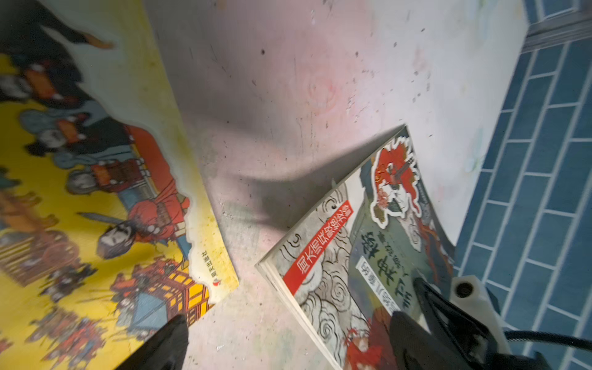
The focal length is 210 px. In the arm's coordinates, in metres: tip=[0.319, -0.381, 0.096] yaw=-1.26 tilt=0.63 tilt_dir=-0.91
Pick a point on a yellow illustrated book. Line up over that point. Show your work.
Yellow illustrated book: pixel (80, 192)
Where the gripper would land: (230, 245)
Gap right in the picture ≈ -0.070 m
Gap up in the picture ≈ 0.053 m
Picture right, in the arm's axes = (cos(yaw), sin(yaw)) = (cos(-1.26), sin(-1.26)) = (0.306, -0.952)
Picture up, in the arm's axes = (-sin(yaw), cos(yaw)) = (0.952, 0.306)
Move = gap right · picture right + gap up · picture up = -0.070 · (0.306, -0.952) + 0.053 · (0.952, 0.306) = (0.029, 0.083) m
Goal = tip + move = (0.319, -0.381) + (0.029, 0.083) = (0.348, -0.298) m
Distance to move = √(0.029² + 0.083²) = 0.088 m
Lined up before the move (within 0.02 m)? 0.088 ≥ 0.02, so no
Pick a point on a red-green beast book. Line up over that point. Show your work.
Red-green beast book: pixel (368, 240)
Where the gripper would land: (230, 245)
Gap right in the picture ≈ 0.105 m
Gap up in the picture ≈ -0.006 m, after correcting for the viewing angle (in raw pixels, the point is above the landing spot)
Picture right, in the arm's axes = (cos(yaw), sin(yaw)) = (cos(-1.26), sin(-1.26)) = (0.306, -0.952)
Picture up, in the arm's axes = (-sin(yaw), cos(yaw)) = (0.952, 0.306)
Move = gap right · picture right + gap up · picture up = 0.105 · (0.306, -0.952) + (-0.006) · (0.952, 0.306) = (0.026, -0.102) m
Goal = tip + move = (0.319, -0.381) + (0.026, -0.102) = (0.345, -0.483) m
Distance to move = √(0.026² + (-0.102)²) = 0.105 m
Lined up before the move (within 0.02 m)? 0.105 ≥ 0.02, so no
